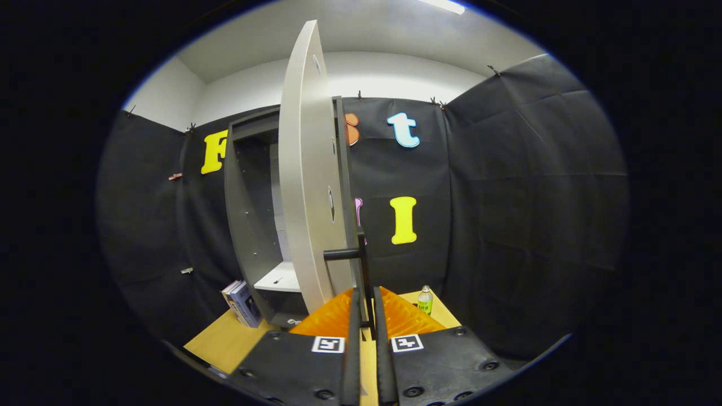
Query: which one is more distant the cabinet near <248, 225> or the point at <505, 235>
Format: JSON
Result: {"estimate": "point at <505, 235>"}
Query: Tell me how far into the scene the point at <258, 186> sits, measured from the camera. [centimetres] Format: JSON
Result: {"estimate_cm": 60.2}
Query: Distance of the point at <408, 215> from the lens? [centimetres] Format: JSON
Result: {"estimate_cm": 104.8}
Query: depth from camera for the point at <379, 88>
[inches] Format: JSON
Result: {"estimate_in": 39.4}
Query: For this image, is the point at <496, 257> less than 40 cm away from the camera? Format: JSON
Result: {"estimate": false}
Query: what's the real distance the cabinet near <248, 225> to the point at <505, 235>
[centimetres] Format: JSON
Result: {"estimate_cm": 111.9}
